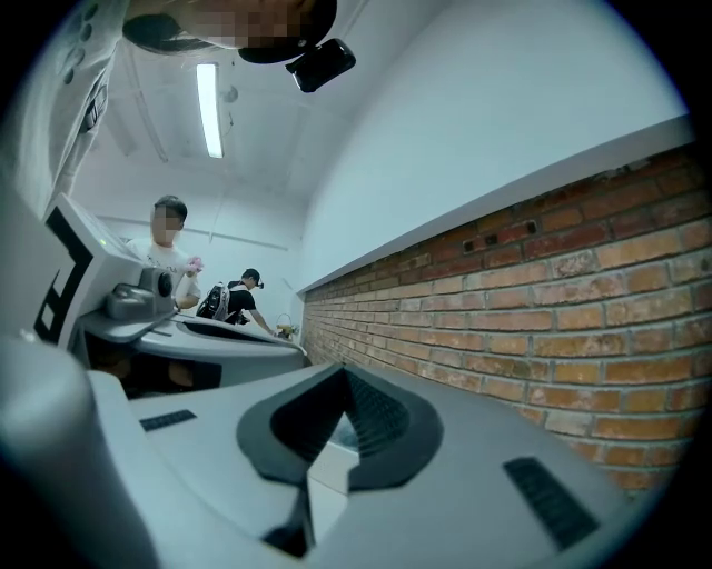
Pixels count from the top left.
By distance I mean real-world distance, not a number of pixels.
the spot at pixel column 299, row 132 / the spot at pixel column 276, row 232 distance: 151 cm.
the spot at pixel column 276, row 232 range from camera: 255 cm.
depth of the spot at pixel column 375, row 348: 81 cm.
